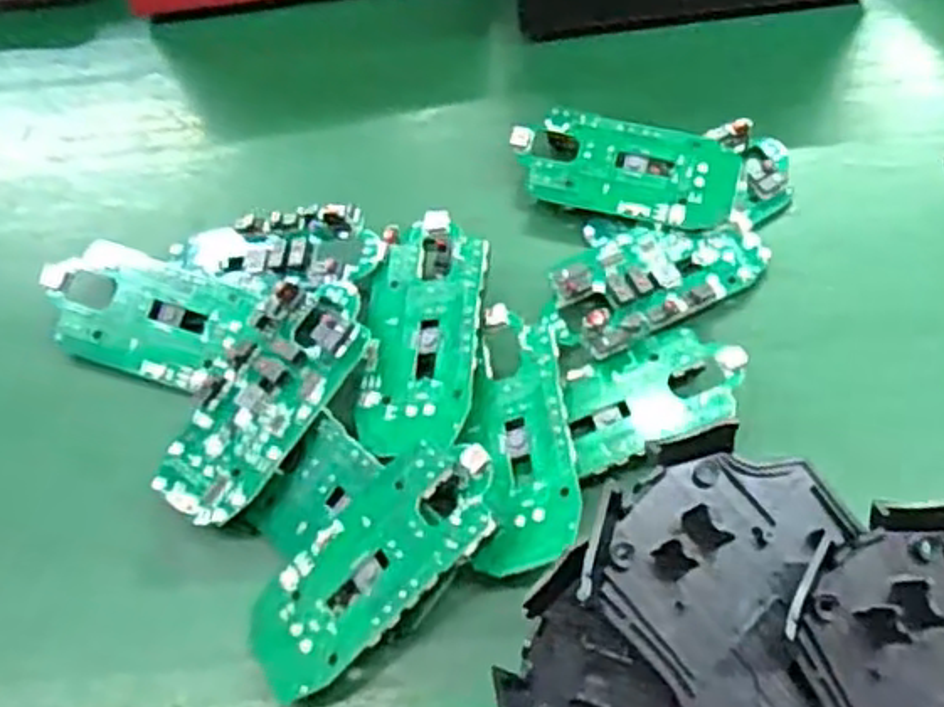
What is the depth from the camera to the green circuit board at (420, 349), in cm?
37.3
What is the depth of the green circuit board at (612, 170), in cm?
41.9
